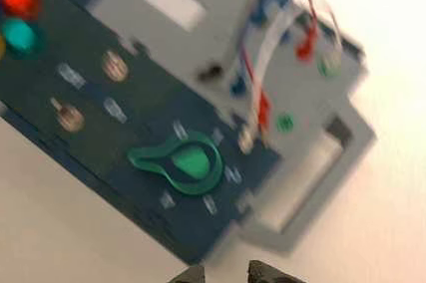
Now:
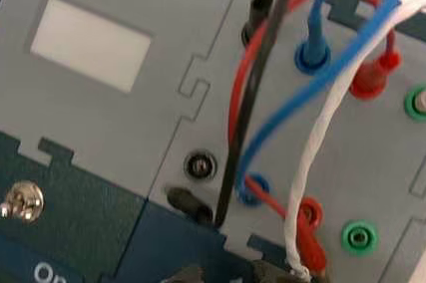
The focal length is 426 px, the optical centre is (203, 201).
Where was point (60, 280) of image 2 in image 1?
[123, 115]
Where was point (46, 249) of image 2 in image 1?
[119, 97]
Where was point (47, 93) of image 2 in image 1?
[145, 19]
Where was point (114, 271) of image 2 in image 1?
[154, 116]
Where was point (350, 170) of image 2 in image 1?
[289, 93]
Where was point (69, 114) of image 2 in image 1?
[154, 32]
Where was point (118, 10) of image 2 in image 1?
out of view
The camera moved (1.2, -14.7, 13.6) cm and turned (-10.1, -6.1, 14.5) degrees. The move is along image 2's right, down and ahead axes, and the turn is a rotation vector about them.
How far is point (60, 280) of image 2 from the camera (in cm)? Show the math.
Same point in image 1: (123, 115)
Lens distortion: small
Corrected for the turn = (123, 115) rotated by (10.1, 6.1, -14.5) degrees = (137, 54)
Parallax in y = 54 - 280 = -226 px
Pixels from centre = 54 - 201 = -147 px
Depth = (focal length × move down - pixels from centre × move ahead) / parallax = (426 × (-14.7) - (-147) × 13.6) / (-226) = (-6262.2 - (-1999.2)) / (-226) = -4263 / (-226) = 18.9 cm
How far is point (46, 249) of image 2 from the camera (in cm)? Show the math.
Same point in image 1: (119, 97)
Lens distortion: small
Corrected for the turn = (119, 97) rotated by (10.1, 6.1, -14.5) degrees = (128, 37)
Parallax in y = 37 - 249 = -212 px
Pixels from centre = 37 - 201 = -164 px
Depth = (focal length × move down - pixels from centre × move ahead) / parallax = (426 × (-14.7) - (-164) × 13.6) / (-212) = (-6262.2 - (-2230.4)) / (-212) = -4031.8 / (-212) = 19.0 cm
